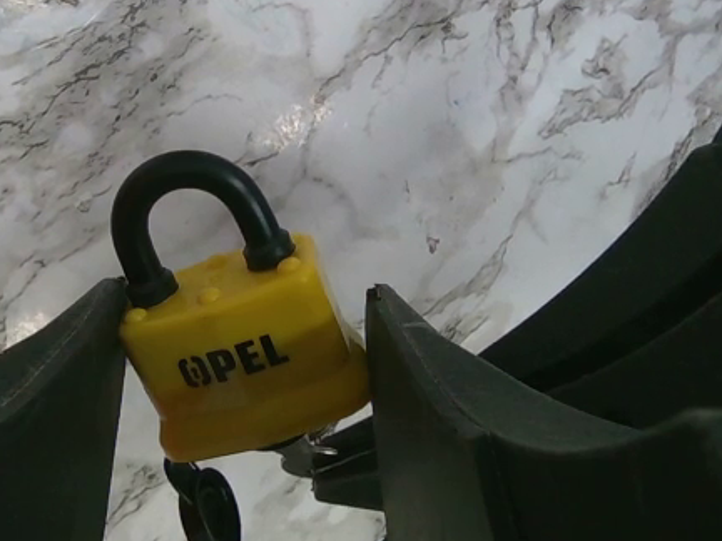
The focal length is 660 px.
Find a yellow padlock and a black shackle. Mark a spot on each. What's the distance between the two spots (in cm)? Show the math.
Yellow padlock: pixel (246, 358), depth ≈ 13.1 cm
Black shackle: pixel (176, 171), depth ≈ 12.6 cm
Gap in the image plane ≈ 3.9 cm
Depth gap = 13.1 − 12.6 = 0.5 cm
Total distance = √(gap in the image plane² + depth gap²) = √(3.9² + 0.5²) = 3.9 cm
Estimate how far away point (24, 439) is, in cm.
8.3
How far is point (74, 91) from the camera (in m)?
0.220
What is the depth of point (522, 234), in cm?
32.3
